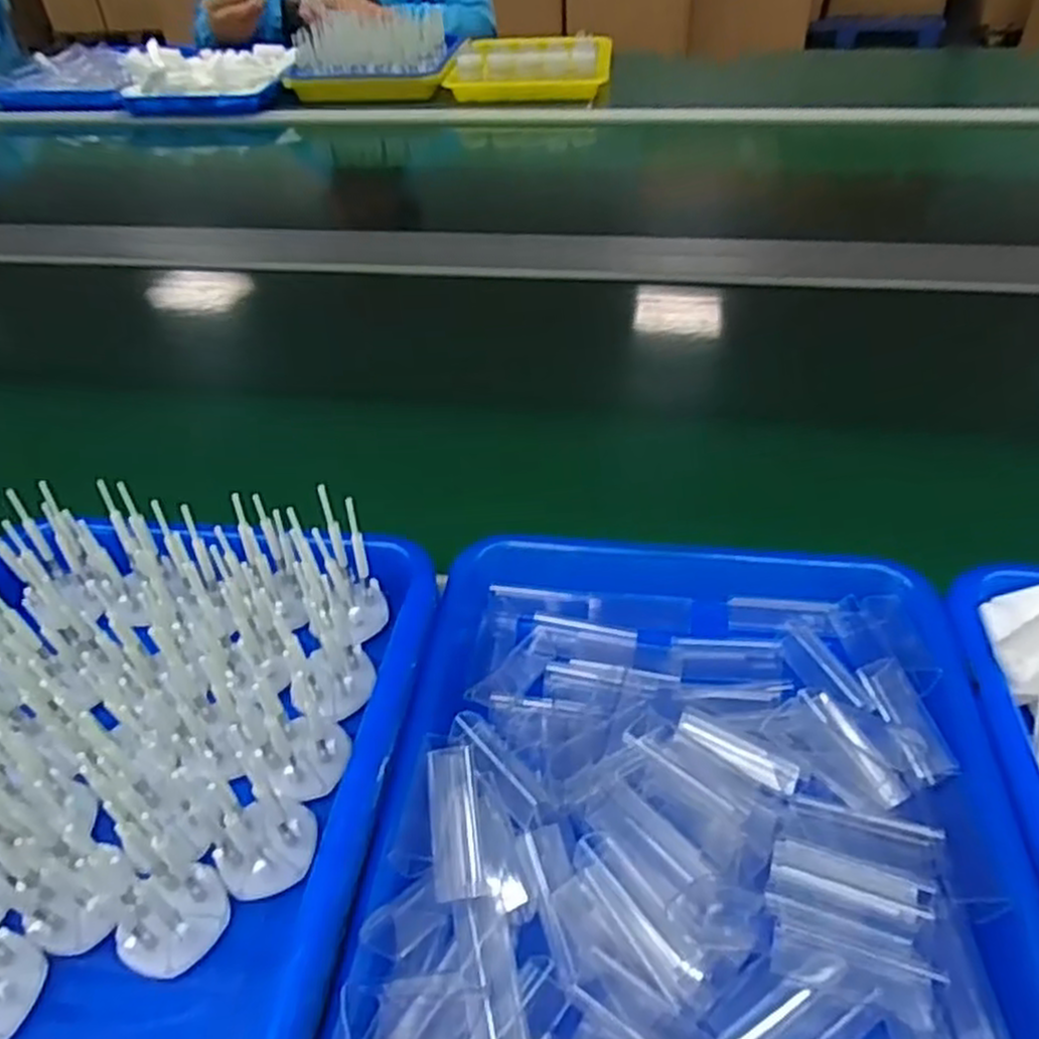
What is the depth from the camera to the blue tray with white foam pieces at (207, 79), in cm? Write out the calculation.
Opposite edges: (122, 63), (289, 69)
Physical size across the view ~ 26.0 cm
Apparent size = sqrt((289 - 122)**2 + (69 - 63)**2) = 167 px
Focal length ~ 780 px
Depth = focal length * physical size / apparent size = 780 * 26.0 / 167 = 121.4 cm
